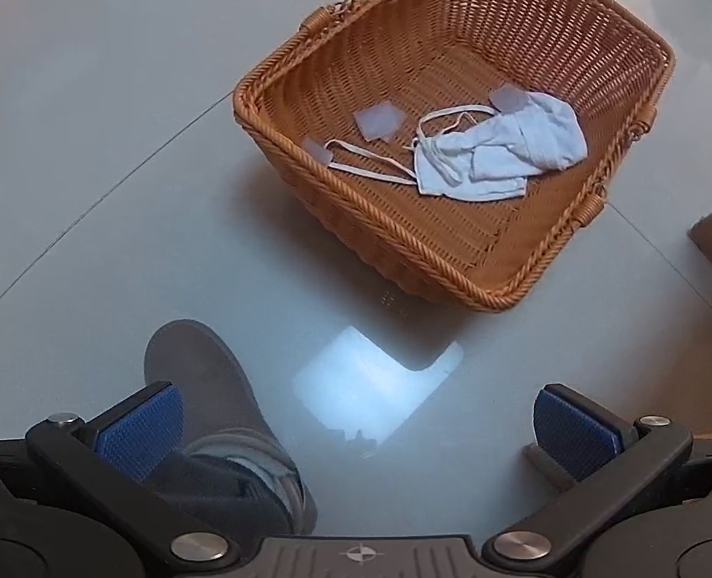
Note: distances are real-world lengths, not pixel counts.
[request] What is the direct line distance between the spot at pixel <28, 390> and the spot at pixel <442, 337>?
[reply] 48.3 centimetres
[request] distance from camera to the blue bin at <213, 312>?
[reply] This image doesn't seem to have a blue bin in it.
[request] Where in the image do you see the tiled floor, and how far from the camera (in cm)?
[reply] <78, 190>, 61.8 centimetres
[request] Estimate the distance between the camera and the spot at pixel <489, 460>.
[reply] 56.8 centimetres
